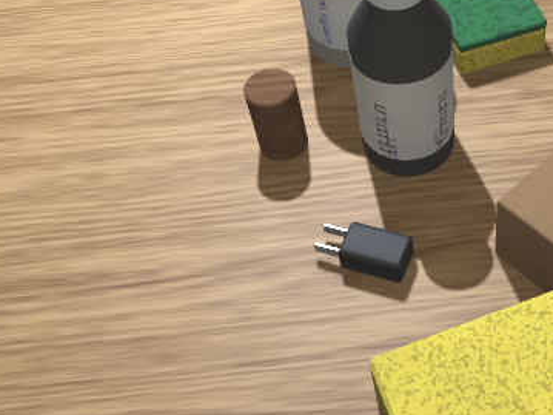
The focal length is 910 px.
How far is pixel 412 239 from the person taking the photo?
1.548 feet

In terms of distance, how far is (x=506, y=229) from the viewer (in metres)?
0.447

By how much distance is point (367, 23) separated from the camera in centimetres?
44.4

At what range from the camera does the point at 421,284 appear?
0.471 meters
